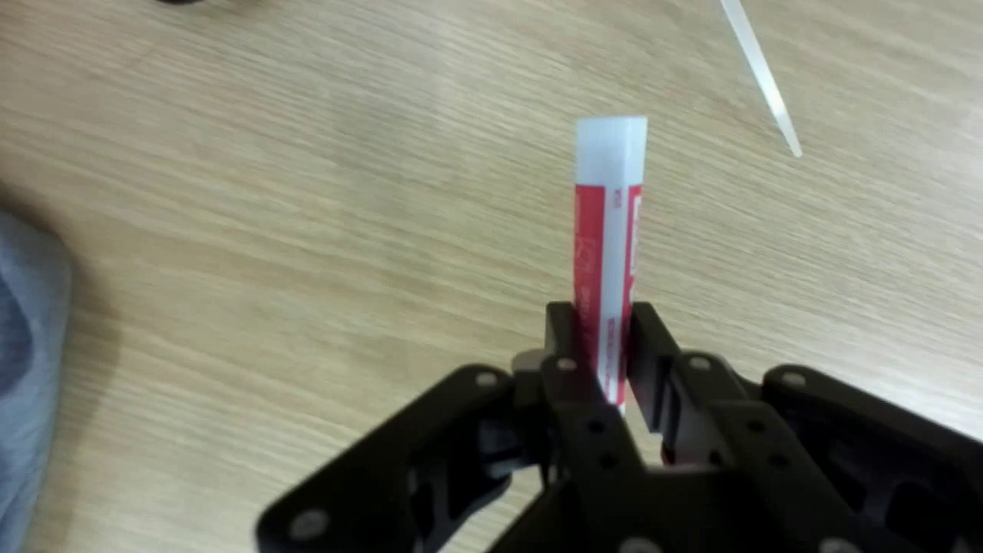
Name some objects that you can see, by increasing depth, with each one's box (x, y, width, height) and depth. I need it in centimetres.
1. gray cloth: [0, 214, 71, 339], 20.3 cm
2. white plastic strip: [721, 0, 82, 157], 20.9 cm

